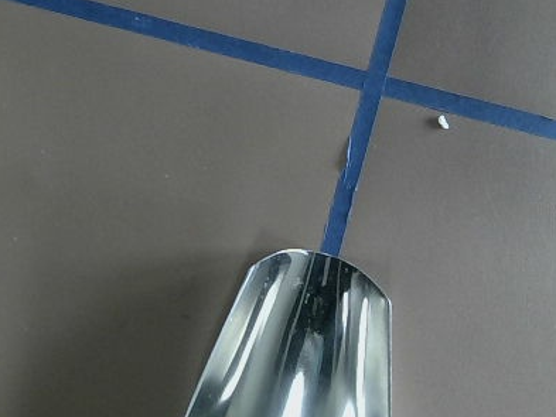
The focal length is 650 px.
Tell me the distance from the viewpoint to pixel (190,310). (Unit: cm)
about 33.4cm
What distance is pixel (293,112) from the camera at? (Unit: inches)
about 13.1in
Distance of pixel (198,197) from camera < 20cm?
no
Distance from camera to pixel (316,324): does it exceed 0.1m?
yes
